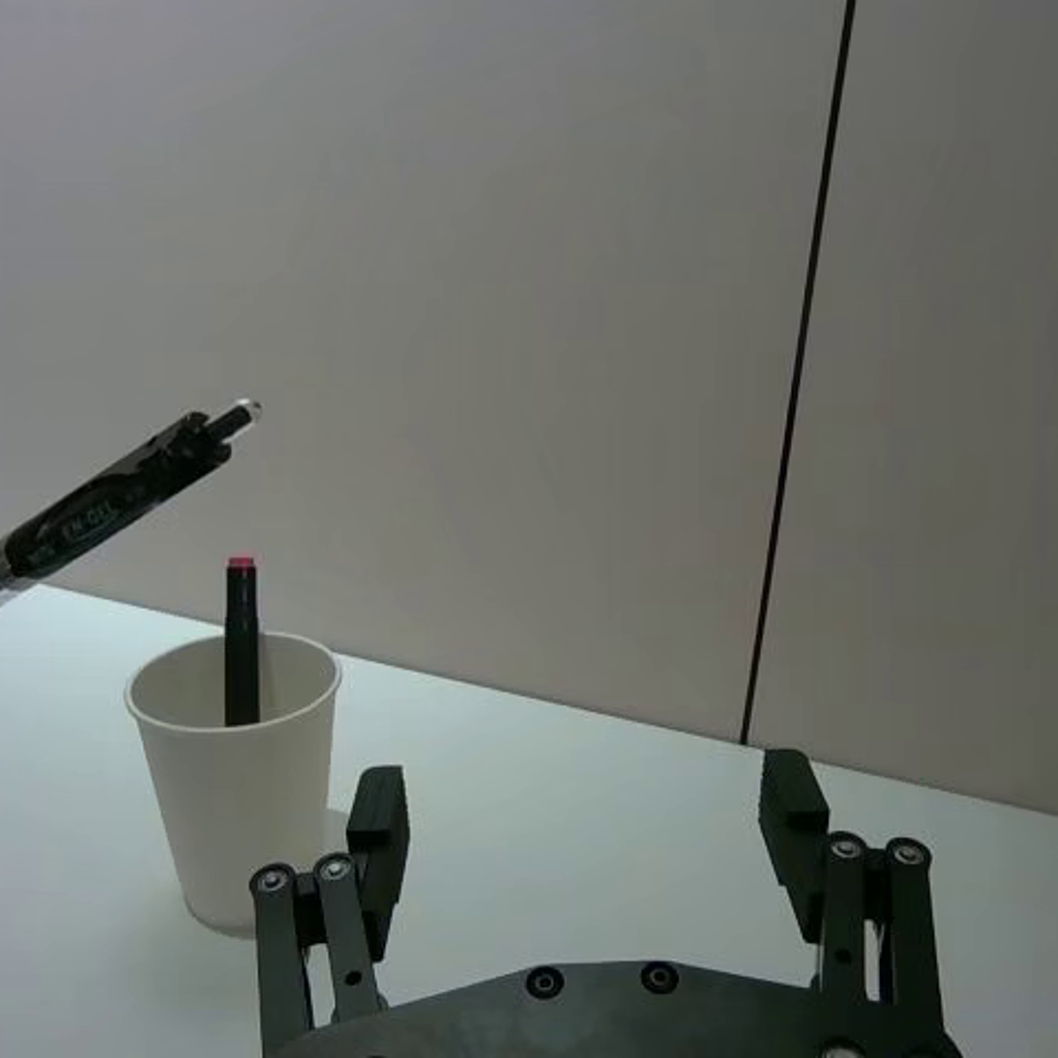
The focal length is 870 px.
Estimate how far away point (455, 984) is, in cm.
37.5
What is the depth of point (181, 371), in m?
0.607
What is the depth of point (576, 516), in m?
0.541
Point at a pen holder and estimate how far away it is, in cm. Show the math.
Position in the image: (243, 772)
Endpoints: (159, 805), (330, 755)
Size in pixels = √((330 - 159)² + (805 - 755)²) = 178 px
Actual size ≈ 7.3 cm
Distance from the camera = focal length · actual size / size in pixels = 870 · 7.3 / 178 = 35.7 cm
